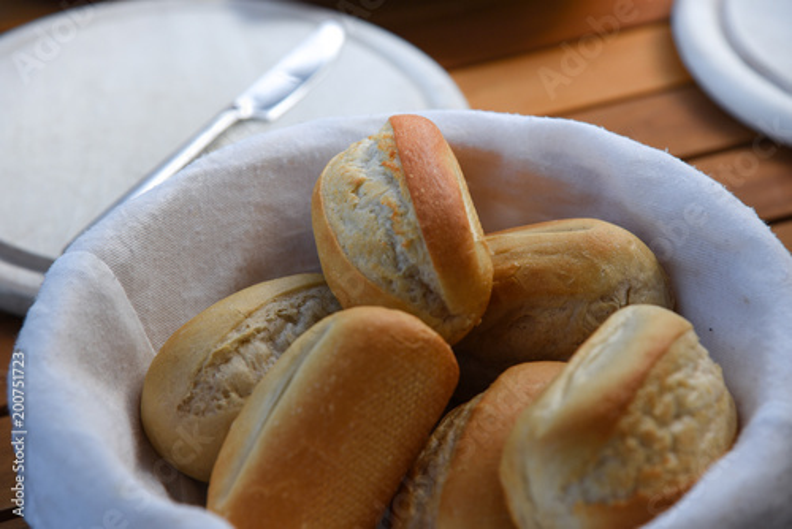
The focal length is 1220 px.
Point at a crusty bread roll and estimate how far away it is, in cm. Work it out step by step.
Position in the image: (403, 228)
Endpoints: (360, 141), (456, 339)
Apparent span = sqrt((456 - 360)^2 + (339 - 141)^2) = 220 px
Physical span ≈ 8.0 cm
Depth = focal length * physical span / apparent span = 1220 * 8.0 / 220 = 44.4 cm
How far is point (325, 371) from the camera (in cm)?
41.5
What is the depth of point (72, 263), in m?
0.454
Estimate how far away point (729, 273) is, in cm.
46.0
